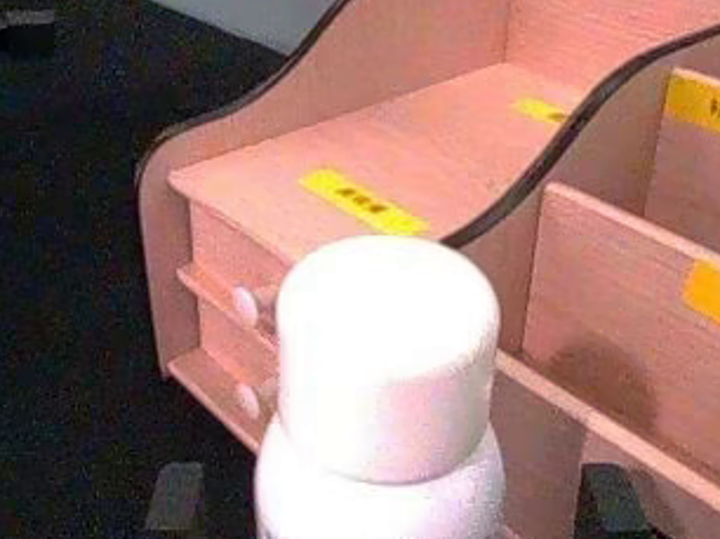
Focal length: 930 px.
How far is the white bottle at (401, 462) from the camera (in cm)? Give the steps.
Real size ≈ 4.0 cm
Edge pixels: (256, 467), (499, 460)
Size in the image = √((499 - 256)² + (467 - 460)²) = 243 px
Distance = focal length · real size / size in the image = 930 · 4.0 / 243 = 15.3 cm
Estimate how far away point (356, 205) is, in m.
0.294
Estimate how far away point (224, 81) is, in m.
0.602
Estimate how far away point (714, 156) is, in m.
0.285
